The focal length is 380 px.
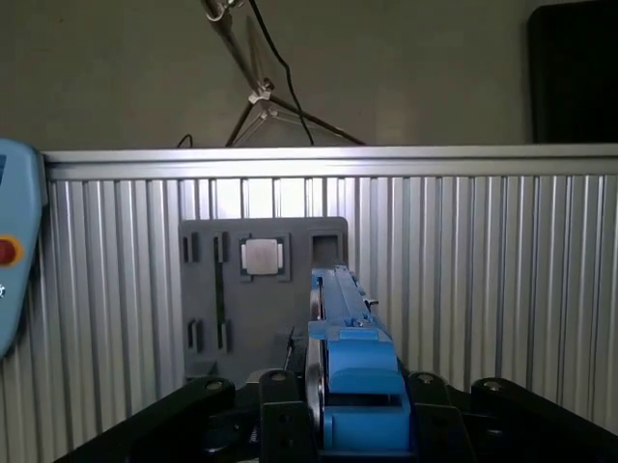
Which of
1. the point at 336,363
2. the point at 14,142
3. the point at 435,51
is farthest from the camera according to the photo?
the point at 435,51

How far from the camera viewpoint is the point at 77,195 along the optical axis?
0.467 meters

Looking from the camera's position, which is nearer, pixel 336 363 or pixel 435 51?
pixel 336 363

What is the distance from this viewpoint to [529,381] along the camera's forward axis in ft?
1.577

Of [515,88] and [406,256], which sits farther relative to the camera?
[515,88]

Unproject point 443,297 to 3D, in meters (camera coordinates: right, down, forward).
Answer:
(0.166, 0.080, 0.472)

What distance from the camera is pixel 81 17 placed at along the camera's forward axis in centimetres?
121.8

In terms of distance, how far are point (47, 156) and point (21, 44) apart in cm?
112.2

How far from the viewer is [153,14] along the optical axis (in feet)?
3.977

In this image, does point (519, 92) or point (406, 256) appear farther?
point (519, 92)

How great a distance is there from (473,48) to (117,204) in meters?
1.205

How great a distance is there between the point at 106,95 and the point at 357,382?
1.413m

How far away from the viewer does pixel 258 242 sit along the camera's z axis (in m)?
0.448

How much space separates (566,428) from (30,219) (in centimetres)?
51.8

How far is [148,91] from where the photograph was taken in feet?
4.028

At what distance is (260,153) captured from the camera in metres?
0.461

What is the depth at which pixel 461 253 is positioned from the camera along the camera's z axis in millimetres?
469

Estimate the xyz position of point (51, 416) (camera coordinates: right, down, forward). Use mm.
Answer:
(-338, 239, 488)

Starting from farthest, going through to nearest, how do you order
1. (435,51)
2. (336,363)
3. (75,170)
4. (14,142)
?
(435,51) > (75,170) > (14,142) > (336,363)

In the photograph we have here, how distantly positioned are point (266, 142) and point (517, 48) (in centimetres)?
86.8

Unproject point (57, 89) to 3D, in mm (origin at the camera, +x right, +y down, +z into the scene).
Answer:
(-838, -478, 1237)

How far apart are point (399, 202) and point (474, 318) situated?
0.578ft

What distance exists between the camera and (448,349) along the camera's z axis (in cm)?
47.7
